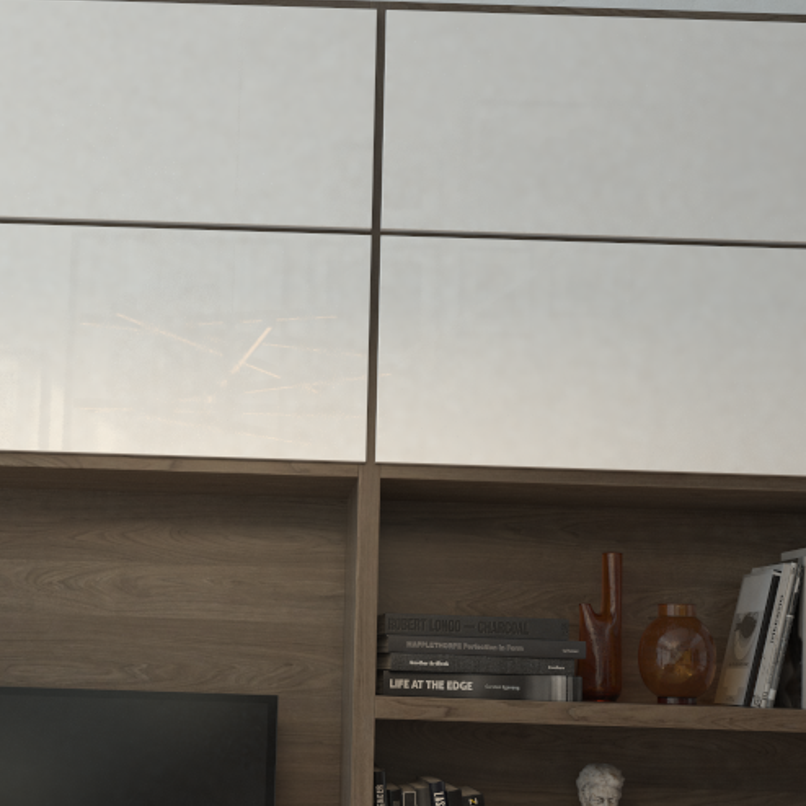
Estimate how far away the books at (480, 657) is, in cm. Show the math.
Edge pixels: (376, 648), (585, 654)
Actual size ~ 36.7 cm
Apparent size = sqrt((585 - 376)**2 + (654 - 648)**2) = 209 px
Focal length ~ 1450 px
Distance from the camera = focal length * actual size / apparent size = 1450 * 36.7 / 209 = 254.6 cm
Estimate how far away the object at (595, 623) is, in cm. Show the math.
Edge pixels: (605, 552), (605, 701)
Actual size ~ 26.6 cm
Apparent size = 701 - 552 = 149 px
Distance from the camera = focal length * actual size / apparent size = 1450 * 26.6 / 149 = 258.9 cm
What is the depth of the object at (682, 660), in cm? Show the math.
Edge pixels: (677, 603), (677, 704)
Actual size ~ 17.4 cm
Apparent size = 704 - 603 = 101 px
Distance from the camera = focal length * actual size / apparent size = 1450 * 17.4 / 101 = 249.8 cm
